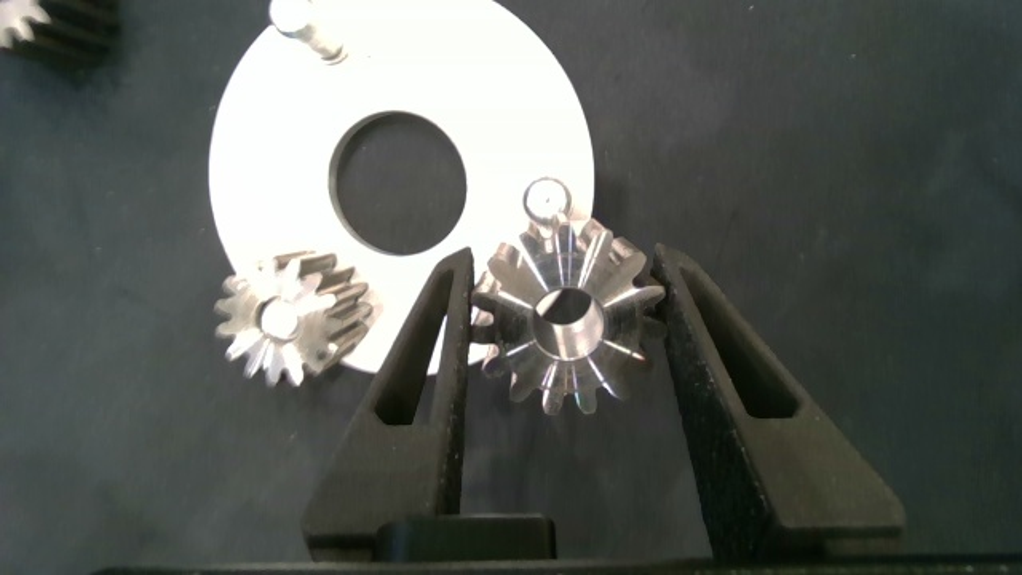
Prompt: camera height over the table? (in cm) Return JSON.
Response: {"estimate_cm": 18.9}

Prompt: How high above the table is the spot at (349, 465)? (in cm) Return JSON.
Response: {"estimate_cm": 12.5}

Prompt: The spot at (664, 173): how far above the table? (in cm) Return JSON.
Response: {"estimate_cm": 0.0}

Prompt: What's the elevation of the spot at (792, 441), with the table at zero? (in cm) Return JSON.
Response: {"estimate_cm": 11.8}

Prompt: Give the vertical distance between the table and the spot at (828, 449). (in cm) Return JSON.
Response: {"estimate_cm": 11.9}

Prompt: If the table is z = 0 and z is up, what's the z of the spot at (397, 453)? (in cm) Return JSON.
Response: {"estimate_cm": 12.3}

